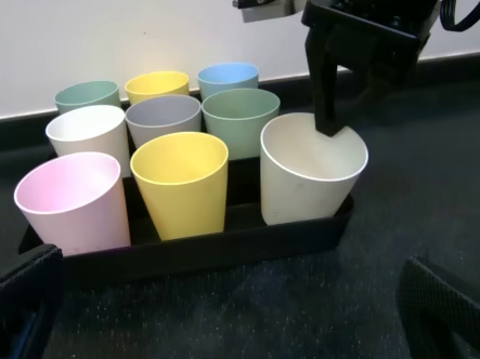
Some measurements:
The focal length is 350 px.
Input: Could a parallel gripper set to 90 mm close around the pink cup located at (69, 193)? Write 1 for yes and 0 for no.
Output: 1
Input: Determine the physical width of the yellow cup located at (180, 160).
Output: Somewhere near 64 mm.
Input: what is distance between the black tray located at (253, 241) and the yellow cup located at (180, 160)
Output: 93 mm
